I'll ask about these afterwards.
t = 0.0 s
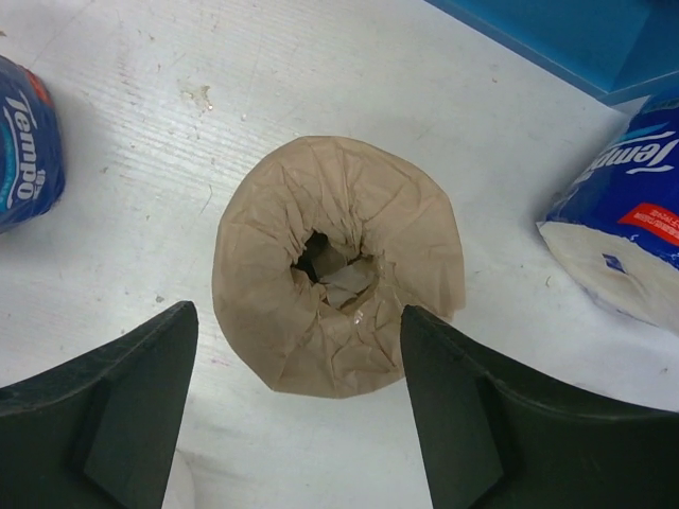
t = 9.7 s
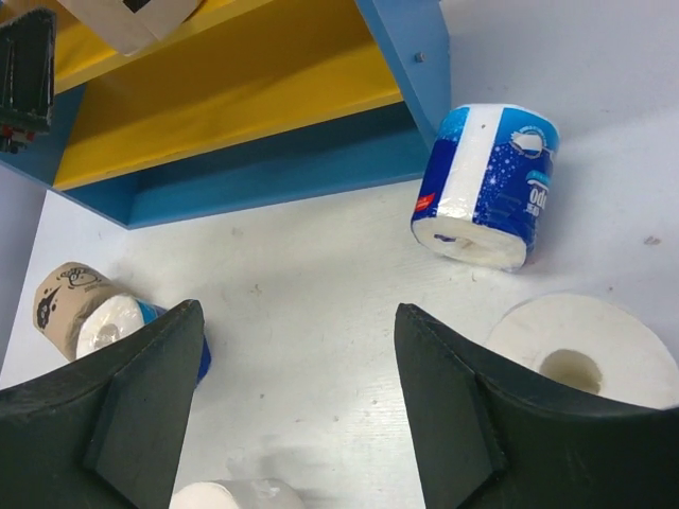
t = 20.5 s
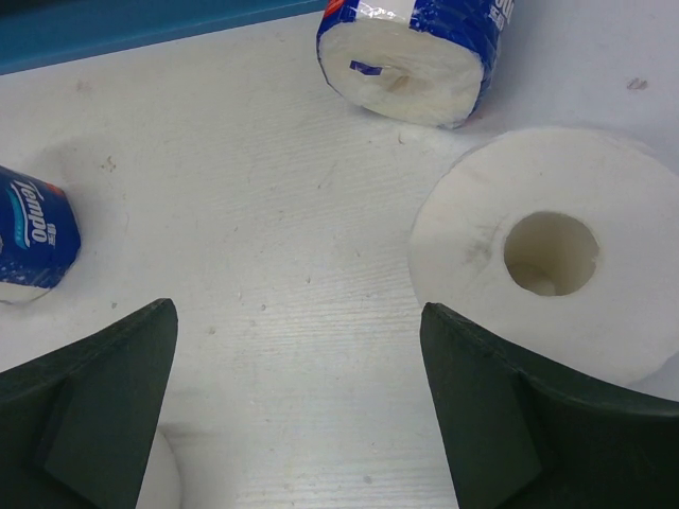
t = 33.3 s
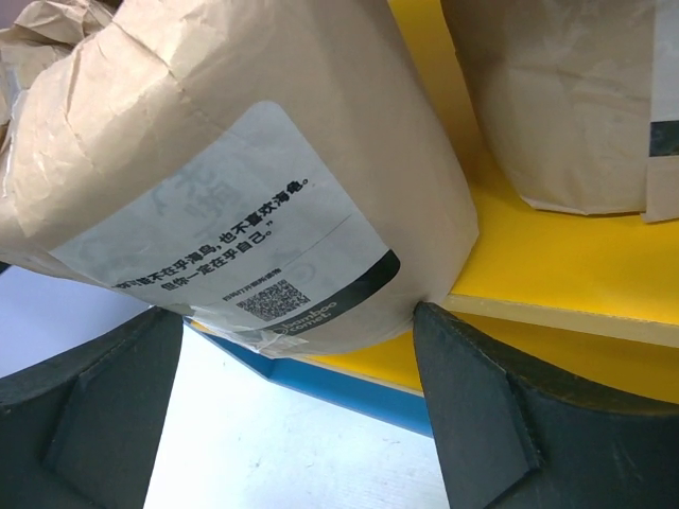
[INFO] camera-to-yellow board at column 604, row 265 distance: 13.6 cm
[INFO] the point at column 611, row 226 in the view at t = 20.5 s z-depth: 18.6 cm
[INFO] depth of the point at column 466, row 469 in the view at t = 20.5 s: 11.1 cm
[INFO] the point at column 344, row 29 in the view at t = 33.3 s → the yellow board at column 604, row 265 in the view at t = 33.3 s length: 10.0 cm
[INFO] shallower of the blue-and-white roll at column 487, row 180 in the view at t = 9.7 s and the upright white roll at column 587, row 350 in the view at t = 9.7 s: The upright white roll
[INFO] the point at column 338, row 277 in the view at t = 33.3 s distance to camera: 11.5 cm
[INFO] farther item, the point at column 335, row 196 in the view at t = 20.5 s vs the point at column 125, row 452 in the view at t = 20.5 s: The point at column 335, row 196 in the view at t = 20.5 s
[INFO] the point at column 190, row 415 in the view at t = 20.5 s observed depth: 32.2 cm
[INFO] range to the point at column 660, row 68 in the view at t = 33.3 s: 10.0 cm
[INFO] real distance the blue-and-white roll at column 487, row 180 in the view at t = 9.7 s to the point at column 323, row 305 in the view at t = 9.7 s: 22.8 cm
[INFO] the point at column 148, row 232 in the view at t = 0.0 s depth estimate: 27.8 cm
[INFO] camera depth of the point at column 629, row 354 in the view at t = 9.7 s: 29.0 cm
